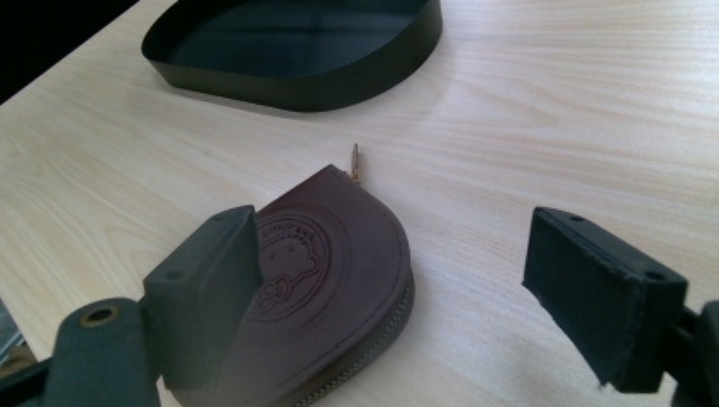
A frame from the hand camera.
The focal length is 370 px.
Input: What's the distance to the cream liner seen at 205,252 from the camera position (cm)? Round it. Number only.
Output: Not in frame.
Input: Give a pixel on a brown pouch, and its distance along the optical axis in cm.
Output: 328,280, 15 cm
